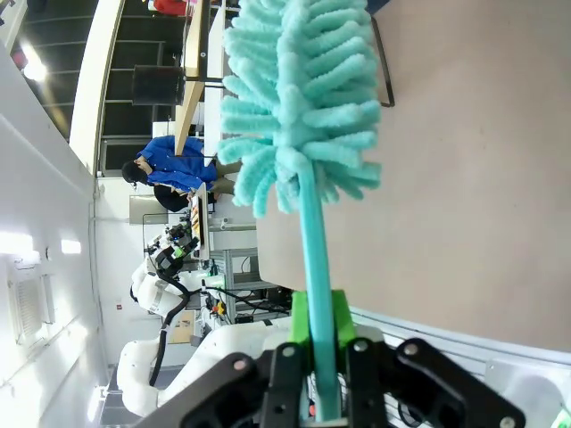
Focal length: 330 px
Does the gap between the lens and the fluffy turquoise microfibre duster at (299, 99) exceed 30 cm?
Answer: no
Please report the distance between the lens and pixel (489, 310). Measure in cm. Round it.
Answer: 35 cm
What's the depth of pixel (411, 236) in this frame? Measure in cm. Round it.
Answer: 50 cm
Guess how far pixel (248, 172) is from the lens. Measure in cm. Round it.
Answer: 15 cm
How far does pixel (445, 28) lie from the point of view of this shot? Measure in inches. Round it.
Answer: 15 in
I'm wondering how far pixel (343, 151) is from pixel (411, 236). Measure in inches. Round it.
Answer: 17 in
